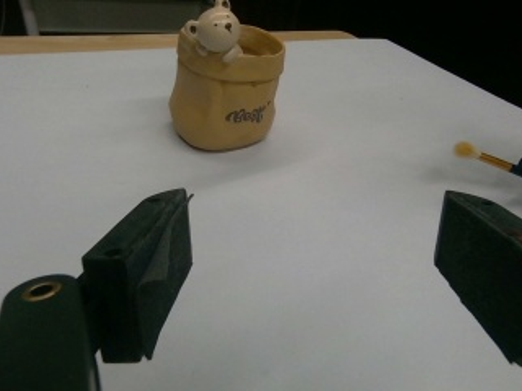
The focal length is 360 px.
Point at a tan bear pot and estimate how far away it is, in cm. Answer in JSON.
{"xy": [222, 105], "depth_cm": 25.2}
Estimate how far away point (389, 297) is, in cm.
20.8
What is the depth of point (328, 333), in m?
0.182
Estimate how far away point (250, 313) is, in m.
0.181
